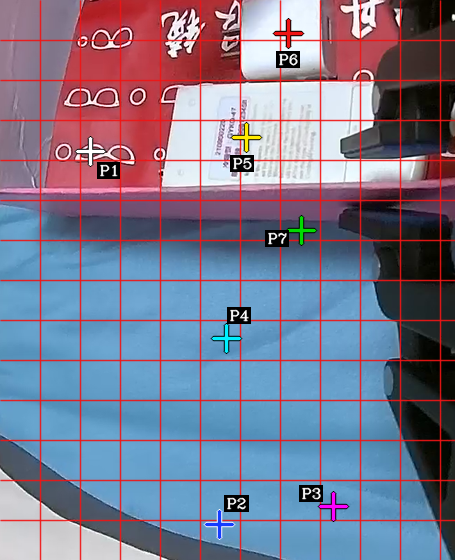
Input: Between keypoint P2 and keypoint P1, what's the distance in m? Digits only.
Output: 0.214
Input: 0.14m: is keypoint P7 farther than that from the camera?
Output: Yes
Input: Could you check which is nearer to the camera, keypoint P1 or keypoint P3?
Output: keypoint P3
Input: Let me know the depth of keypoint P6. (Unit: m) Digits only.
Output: 0.202
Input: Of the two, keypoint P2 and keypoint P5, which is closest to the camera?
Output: keypoint P5
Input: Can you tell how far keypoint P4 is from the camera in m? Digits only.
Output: 0.254
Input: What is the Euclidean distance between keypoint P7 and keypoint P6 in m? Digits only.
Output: 0.089
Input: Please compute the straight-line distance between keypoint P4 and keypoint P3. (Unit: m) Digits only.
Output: 0.097
